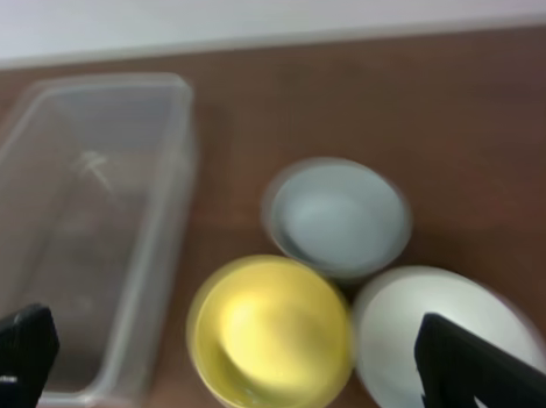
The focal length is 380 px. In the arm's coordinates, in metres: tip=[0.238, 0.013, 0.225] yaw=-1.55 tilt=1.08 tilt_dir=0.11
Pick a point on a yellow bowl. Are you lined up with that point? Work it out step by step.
Yellow bowl: pixel (268, 331)
Going straight down, the gripper lands: below the picture
Error right in the picture ≈ -0.005 m
Error up in the picture ≈ 0.077 m
Picture right, in the arm's axes = (cos(yaw), sin(yaw)) = (cos(-1.55), sin(-1.55)) = (0.021, -1.000)
Picture up, in the arm's axes = (-sin(yaw), cos(yaw)) = (1.000, 0.021)
Move = error right × picture right + error up × picture up = -0.005 × (0.021, -1.000) + 0.077 × (1.000, 0.021) = (0.077, 0.007) m
Goal = tip + move = (0.238, 0.013) + (0.077, 0.007) = (0.315, 0.020) m
Length of the move = √(0.077² + 0.007²) = 0.077 m
Lined up (within 0.02 m)? 0.077 ≥ 0.02, so no
